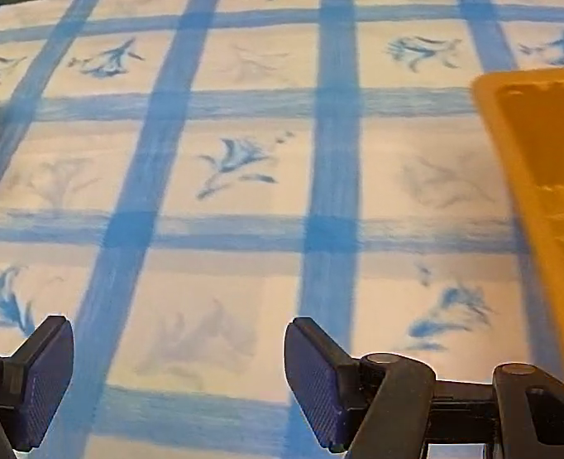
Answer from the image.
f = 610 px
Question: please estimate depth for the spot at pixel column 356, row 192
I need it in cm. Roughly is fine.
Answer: 35 cm

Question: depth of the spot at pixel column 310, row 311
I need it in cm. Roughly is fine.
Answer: 31 cm

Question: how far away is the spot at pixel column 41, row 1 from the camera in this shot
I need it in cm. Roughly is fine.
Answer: 55 cm

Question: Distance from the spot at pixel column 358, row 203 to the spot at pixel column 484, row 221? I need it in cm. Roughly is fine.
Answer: 7 cm

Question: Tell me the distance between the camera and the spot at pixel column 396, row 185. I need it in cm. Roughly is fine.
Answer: 35 cm

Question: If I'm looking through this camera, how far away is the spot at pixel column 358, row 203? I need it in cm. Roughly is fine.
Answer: 35 cm

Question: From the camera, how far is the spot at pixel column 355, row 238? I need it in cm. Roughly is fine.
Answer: 33 cm

